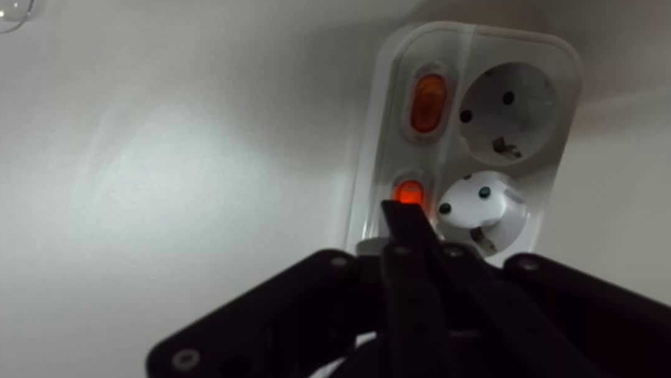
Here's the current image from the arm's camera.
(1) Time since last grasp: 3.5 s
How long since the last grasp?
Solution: 3.5 s
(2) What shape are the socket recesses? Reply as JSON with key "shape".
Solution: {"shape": "round"}
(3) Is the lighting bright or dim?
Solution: Rather dim
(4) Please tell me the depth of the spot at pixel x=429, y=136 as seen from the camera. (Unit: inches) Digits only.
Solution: 6.8
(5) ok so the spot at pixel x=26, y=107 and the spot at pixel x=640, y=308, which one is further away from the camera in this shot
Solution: spot at pixel x=26, y=107
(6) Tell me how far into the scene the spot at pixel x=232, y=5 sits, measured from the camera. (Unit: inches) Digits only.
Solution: 7.5
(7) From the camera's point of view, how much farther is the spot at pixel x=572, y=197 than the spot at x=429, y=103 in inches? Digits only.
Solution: 2.6
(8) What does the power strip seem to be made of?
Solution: White plastic
